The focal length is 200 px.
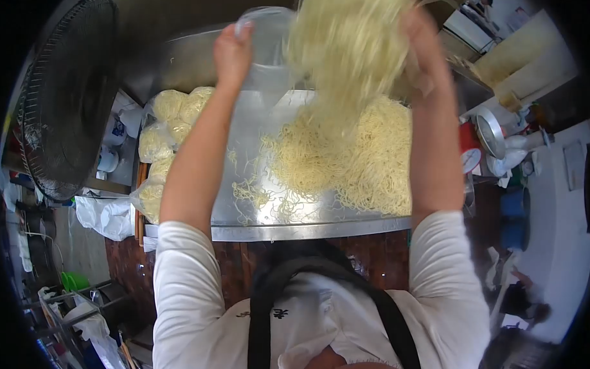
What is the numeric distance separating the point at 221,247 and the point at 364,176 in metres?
1.21

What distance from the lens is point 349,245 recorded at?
152.6 centimetres

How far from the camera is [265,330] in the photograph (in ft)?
0.65

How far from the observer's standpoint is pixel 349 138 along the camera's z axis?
628 mm

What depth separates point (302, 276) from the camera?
0.34 metres

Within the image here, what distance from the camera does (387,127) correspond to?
669mm

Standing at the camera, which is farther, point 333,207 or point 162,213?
point 333,207

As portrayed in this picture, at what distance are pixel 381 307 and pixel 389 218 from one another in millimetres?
587

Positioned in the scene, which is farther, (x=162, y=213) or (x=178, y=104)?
(x=178, y=104)

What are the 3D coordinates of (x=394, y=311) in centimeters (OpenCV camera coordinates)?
(12.8, 16.2, 19.2)

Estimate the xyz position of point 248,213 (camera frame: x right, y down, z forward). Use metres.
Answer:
(-0.169, 0.103, 0.697)

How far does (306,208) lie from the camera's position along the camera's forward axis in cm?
71.8

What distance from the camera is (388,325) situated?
173 millimetres

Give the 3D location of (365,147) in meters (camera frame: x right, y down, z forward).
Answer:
(0.251, -0.132, 0.668)

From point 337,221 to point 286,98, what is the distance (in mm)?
542

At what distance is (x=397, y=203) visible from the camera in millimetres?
714

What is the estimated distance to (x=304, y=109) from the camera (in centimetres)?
67.8

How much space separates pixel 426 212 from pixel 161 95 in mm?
918

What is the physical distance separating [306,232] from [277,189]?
0.612 ft

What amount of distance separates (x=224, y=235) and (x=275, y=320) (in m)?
0.48
